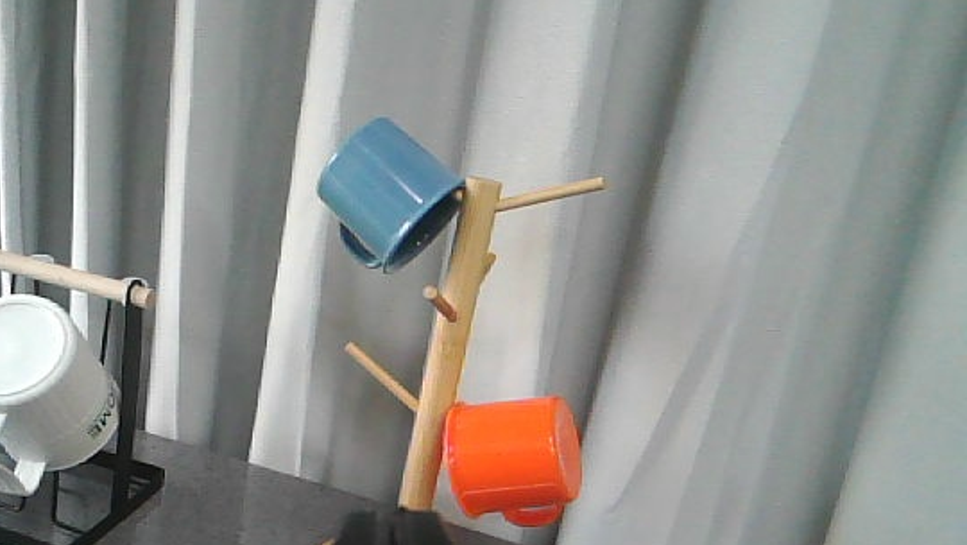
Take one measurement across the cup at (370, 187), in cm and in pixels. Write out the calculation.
Actual span ≈ 7.9 cm
Opposite edges: (332, 156), (432, 237)
Span in pixels = √((432 − 332)² + (237 − 156)²) = 129 px
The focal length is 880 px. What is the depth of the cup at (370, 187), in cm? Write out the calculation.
Distance = focal length × actual span ÷ span in pixels = 880 × 7.9 ÷ 129 = 53.9 cm
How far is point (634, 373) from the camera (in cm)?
64.7
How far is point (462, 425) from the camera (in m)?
0.554
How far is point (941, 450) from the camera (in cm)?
59.4
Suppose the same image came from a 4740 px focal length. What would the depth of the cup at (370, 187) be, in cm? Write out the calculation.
Distance = focal length × actual span ÷ span in pixels = 4740 × 7.9 ÷ 129 = 290.3 cm
